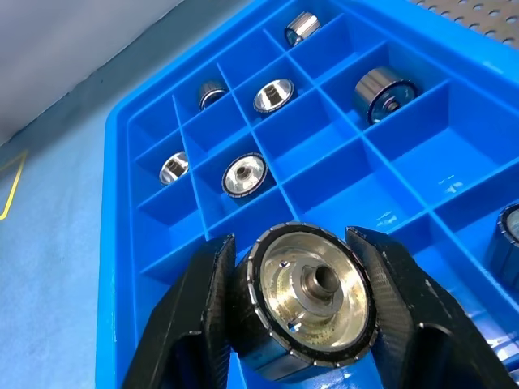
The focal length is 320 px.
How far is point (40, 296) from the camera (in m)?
0.293
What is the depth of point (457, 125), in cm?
17.0
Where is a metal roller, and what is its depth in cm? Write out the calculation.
Pixel: (302, 312)
Edge pixels: (271, 228), (320, 373)
Size in pixels = √((320 − 271)² + (373 − 228)²) = 153 px
True size ≈ 3.9 cm
Distance from the camera = focal length × true size / size in pixels = 320 × 3.9 / 153 = 8.2 cm
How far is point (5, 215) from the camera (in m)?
0.411
